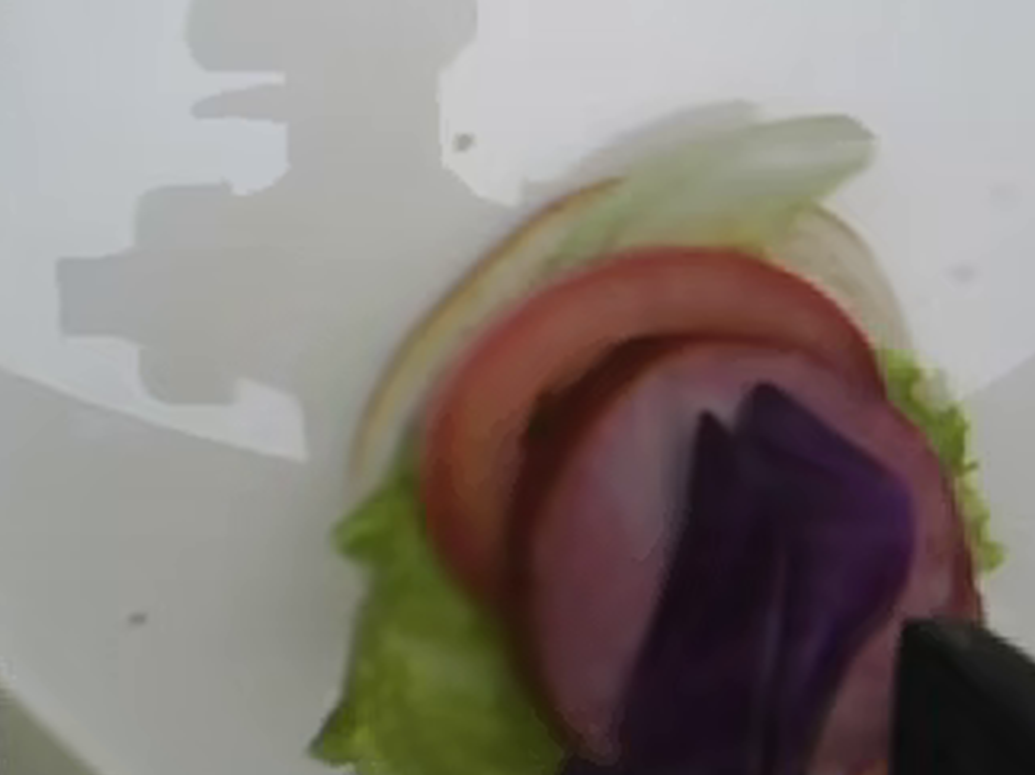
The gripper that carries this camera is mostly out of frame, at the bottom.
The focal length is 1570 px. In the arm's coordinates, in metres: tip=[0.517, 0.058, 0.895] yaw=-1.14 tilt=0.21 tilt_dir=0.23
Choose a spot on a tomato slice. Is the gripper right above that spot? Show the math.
Tomato slice: at (507, 405)
Spot straight below the gripper: (406, 489)
Offset right in the image ~ 0.012 m
Offset up in the image ~ 0.012 m
Image right, in the arm's axes = (cos(yaw), sin(yaw)) = (cos(-1.14), sin(-1.14)) = (0.418, -0.909)
Image up, in the arm's axes = (-sin(yaw), cos(yaw)) = (0.909, 0.418)
Move = offset right * image right + offset up * image up = 0.012 * (0.418, -0.909) + 0.012 * (0.909, 0.418) = (0.016, -0.006) m
Goal = tip + move = (0.517, 0.058) + (0.016, -0.006) = (0.533, 0.052) m
Length of the move = sqrt(0.016**2 + (-0.006)**2) = 0.017 m
Lined up (within 0.02 m)? 0.017 < 0.02, so yes
